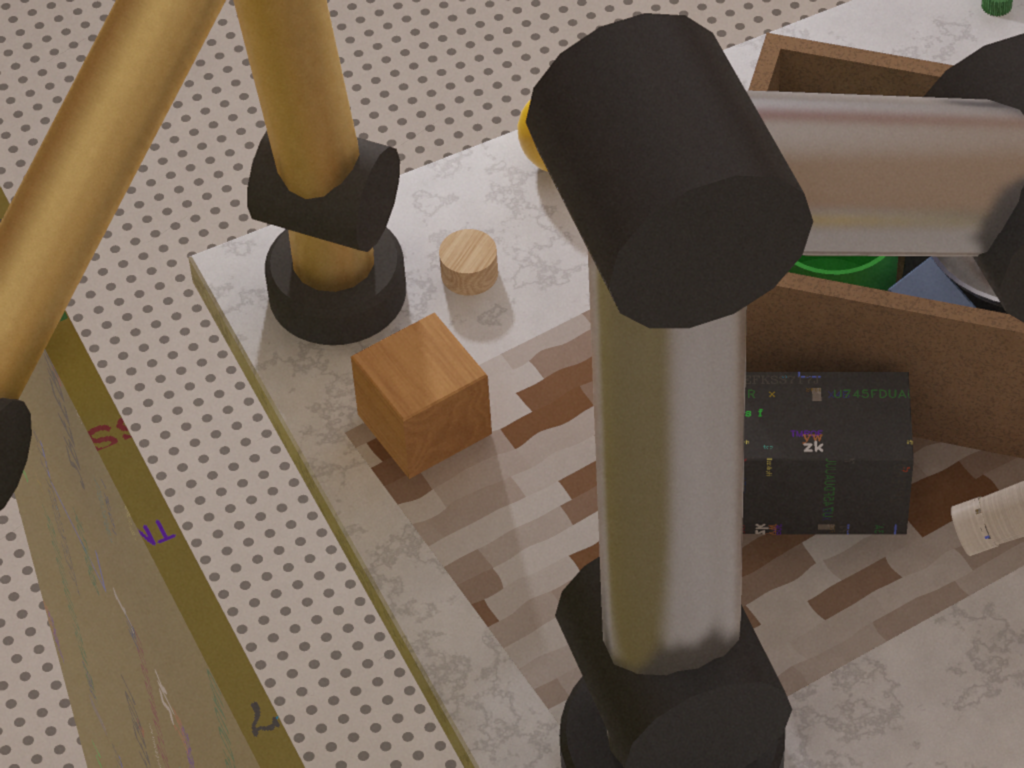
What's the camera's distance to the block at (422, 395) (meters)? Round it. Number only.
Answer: 2.0
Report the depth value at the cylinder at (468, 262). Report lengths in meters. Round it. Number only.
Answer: 2.1
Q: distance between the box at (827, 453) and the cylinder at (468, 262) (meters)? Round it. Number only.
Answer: 0.3
